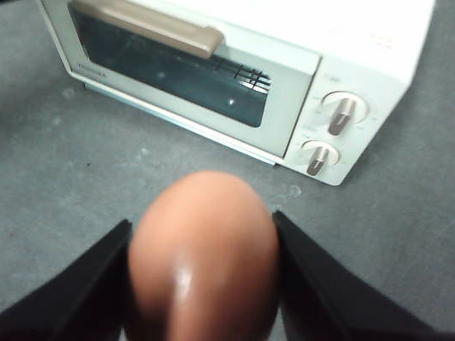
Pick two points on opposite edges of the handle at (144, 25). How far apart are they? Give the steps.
Physical size ≈ 2.4 cm
Edges: (141, 35), (151, 9)
Apparent size = √((151 - 141)² + (35 - 9)²) = 28 px
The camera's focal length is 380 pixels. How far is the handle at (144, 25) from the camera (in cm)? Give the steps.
Distance = focal length · physical size / apparent size = 380 · 2.4 / 28 = 32.6 cm
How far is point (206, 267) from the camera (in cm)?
8.3
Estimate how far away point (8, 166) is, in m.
0.46
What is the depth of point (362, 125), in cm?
32.4
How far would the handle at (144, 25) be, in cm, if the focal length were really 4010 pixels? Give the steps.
Distance = focal length · physical size / apparent size = 4010 · 2.4 / 28 = 343.7 cm
